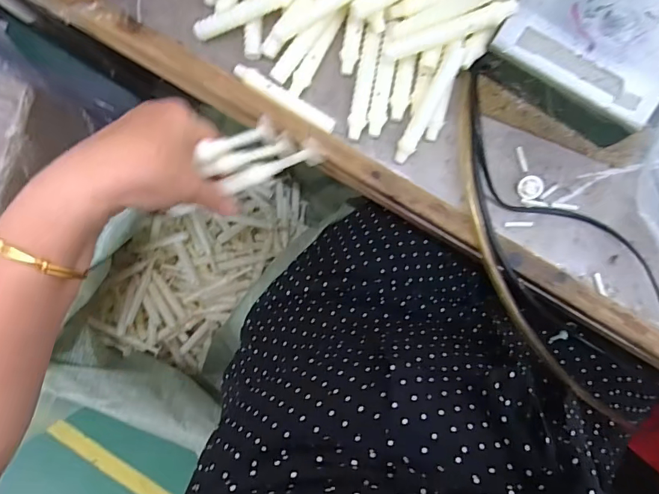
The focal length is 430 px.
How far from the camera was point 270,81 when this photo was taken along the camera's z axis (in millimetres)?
353

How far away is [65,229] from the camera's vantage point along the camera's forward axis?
0.235 metres

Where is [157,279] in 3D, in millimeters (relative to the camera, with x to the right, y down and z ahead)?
(-286, 54, 719)

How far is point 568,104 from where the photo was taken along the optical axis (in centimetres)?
32.3

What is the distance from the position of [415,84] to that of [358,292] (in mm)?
191

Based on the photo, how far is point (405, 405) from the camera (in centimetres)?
27.9

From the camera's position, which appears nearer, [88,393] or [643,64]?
[643,64]

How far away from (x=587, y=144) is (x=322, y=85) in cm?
22.1

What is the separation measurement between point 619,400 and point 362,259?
28.0 cm

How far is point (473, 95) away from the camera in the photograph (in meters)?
0.332

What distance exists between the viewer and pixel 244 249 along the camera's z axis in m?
0.773

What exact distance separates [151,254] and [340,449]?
570 mm

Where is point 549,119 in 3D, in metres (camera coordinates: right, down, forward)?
(0.178, -0.103, 0.351)

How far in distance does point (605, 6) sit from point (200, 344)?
2.407 feet

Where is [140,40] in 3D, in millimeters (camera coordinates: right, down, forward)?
(-150, -165, 346)

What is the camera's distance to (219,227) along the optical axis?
0.748m

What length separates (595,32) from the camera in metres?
0.305

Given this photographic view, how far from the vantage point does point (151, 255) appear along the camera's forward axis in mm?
729

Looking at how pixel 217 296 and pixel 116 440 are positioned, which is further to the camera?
pixel 116 440

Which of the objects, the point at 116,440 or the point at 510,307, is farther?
the point at 116,440

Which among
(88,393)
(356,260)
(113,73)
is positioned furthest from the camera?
(113,73)

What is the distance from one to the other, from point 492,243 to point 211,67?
260 mm

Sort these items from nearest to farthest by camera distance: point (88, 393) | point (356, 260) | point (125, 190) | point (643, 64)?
point (125, 190), point (643, 64), point (356, 260), point (88, 393)
